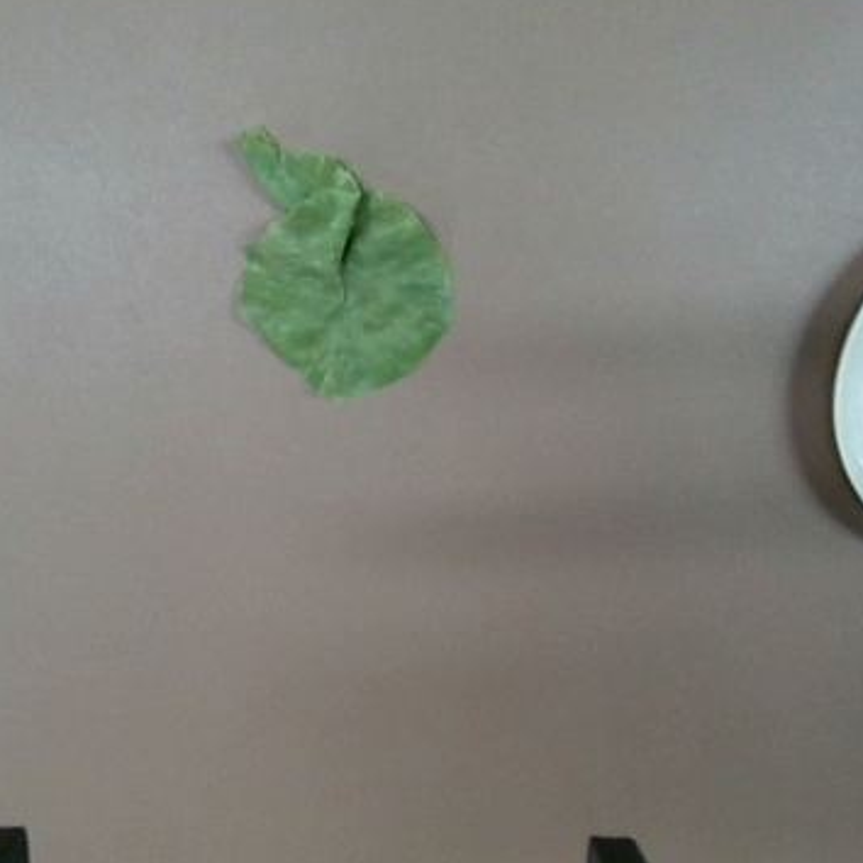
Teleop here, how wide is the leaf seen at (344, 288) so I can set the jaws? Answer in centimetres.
10.6cm

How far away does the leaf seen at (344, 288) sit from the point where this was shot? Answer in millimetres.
503mm

